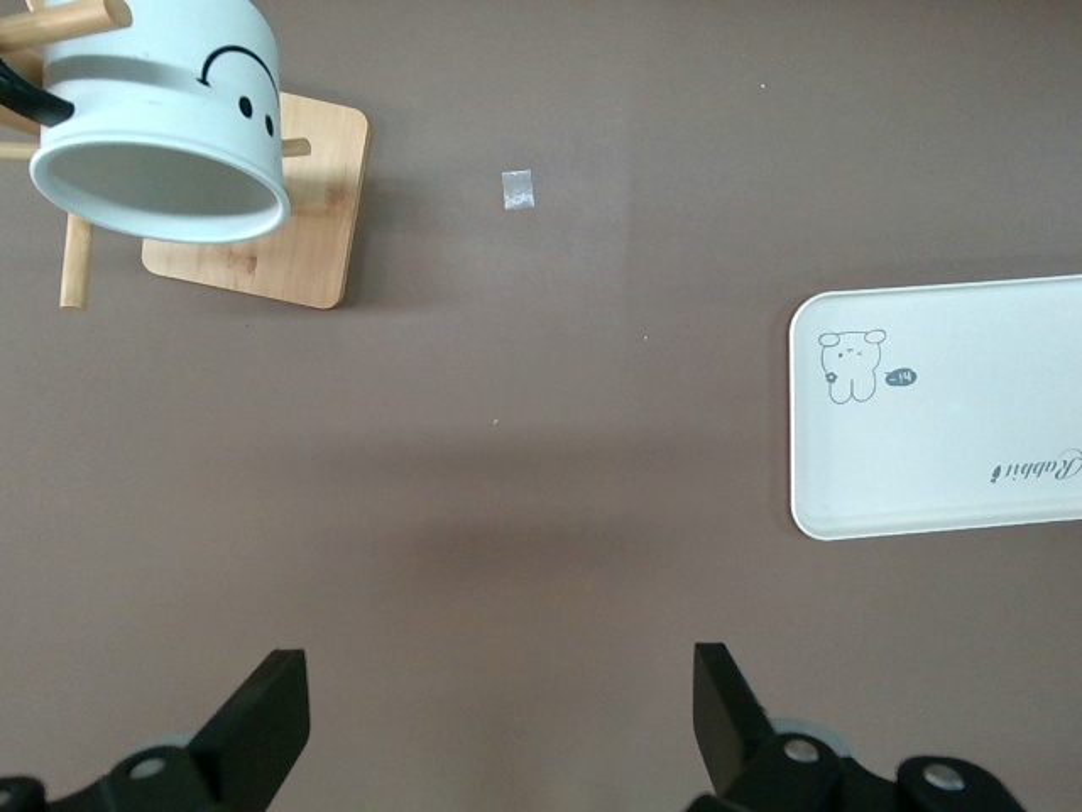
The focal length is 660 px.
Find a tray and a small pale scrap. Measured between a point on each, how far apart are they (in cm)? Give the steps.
Tray: at (937, 396), depth ≈ 57.3 cm
Small pale scrap: at (516, 181), depth ≈ 53.5 cm
Gap across the image ≈ 40.8 cm
Depth gap = 57.3 − 53.5 = 3.8 cm
Distance = √(gap across the image² + depth gap²) = √(40.8² + 3.8²) = 41.0 cm
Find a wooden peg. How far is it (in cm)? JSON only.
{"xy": [36, 29], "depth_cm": 21.3}
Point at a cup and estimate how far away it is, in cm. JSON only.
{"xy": [159, 109], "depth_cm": 24.2}
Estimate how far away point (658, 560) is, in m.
0.586
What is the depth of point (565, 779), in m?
0.614
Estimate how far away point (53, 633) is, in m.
0.578
